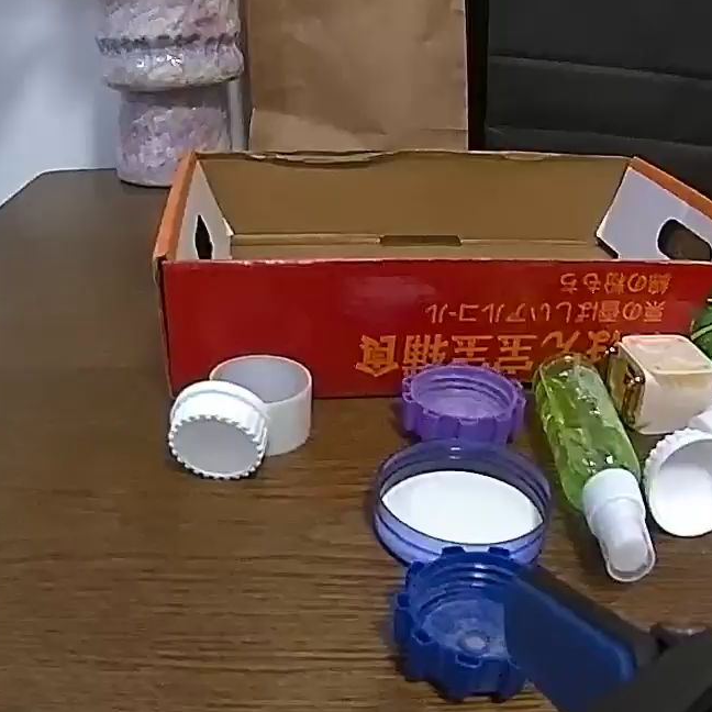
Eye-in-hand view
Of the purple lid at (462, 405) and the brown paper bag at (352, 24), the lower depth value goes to the purple lid.
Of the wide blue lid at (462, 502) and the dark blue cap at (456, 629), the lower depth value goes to the dark blue cap.
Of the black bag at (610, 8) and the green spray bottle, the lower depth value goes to the green spray bottle.
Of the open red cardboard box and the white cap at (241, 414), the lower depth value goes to the white cap.
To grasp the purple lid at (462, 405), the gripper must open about 5.4 cm.
